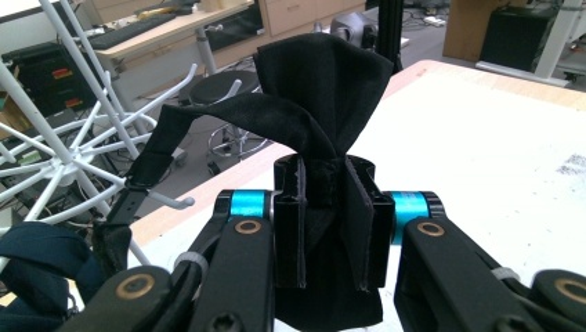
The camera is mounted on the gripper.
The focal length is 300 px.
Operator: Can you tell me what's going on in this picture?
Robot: A robot gripper is holding a piece of black fabric at the edge of a light-topped table, with a white rack and a cluttered room behind it.
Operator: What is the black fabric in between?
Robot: The two gripper jaws
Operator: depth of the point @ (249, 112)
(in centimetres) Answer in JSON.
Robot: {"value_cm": 9.5}
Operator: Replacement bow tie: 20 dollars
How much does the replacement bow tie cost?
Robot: The replacement bow tie costs 20 dollars.
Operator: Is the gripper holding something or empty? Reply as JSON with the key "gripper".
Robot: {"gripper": "holding something"}
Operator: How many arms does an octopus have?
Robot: An octopus has eight arms.
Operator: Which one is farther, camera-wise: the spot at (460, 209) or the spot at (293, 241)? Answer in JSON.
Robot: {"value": "spot at (460, 209)"}
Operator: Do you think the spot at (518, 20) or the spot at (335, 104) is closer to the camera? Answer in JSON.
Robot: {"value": "spot at (335, 104)"}
